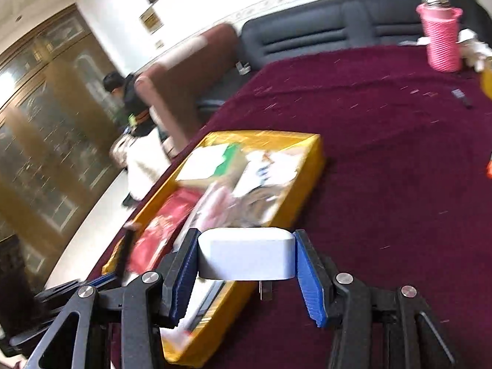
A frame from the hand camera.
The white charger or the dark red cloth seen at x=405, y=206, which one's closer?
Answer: white charger
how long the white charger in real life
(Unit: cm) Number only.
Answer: 4.7
